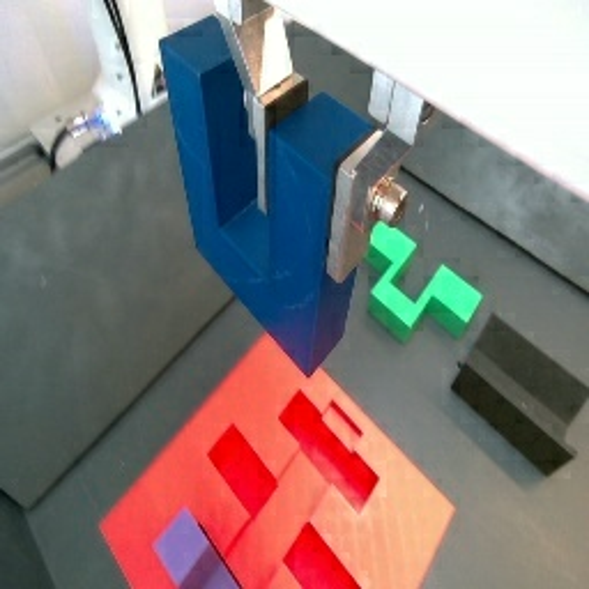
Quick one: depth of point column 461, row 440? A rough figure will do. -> 41 cm
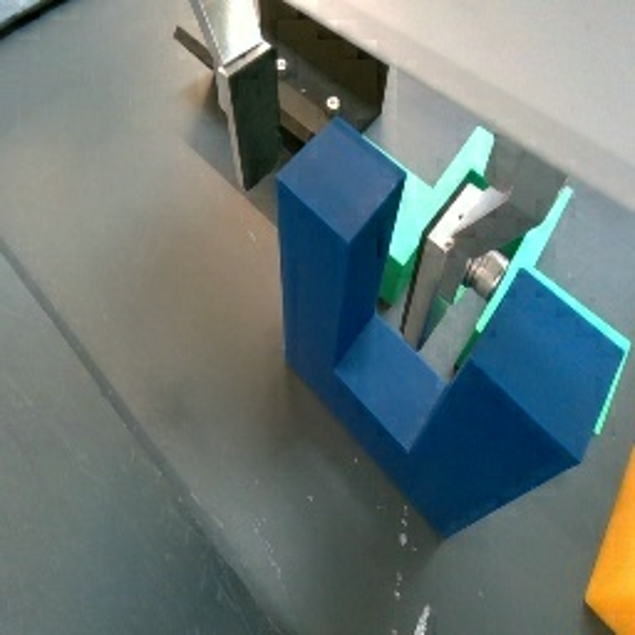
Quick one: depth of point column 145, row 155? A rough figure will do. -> 26 cm
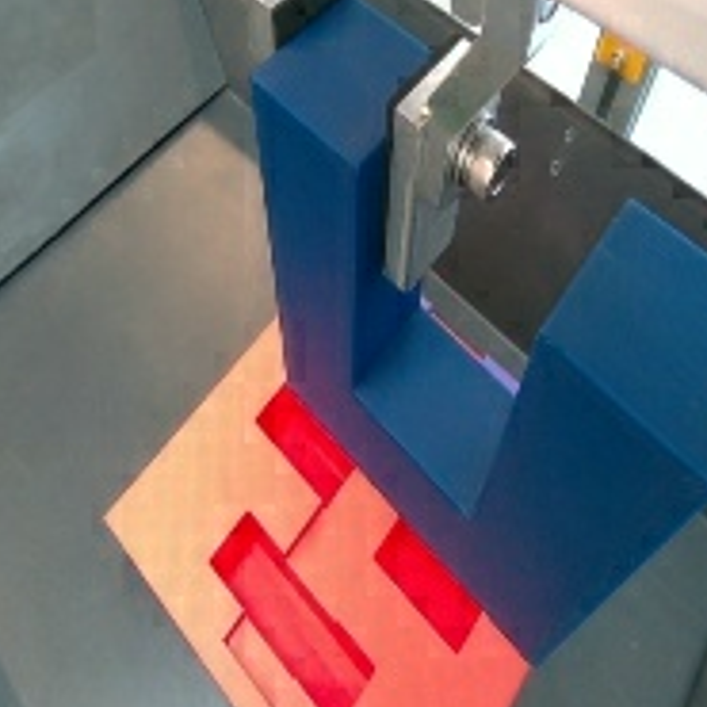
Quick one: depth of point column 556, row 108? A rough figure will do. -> 38 cm
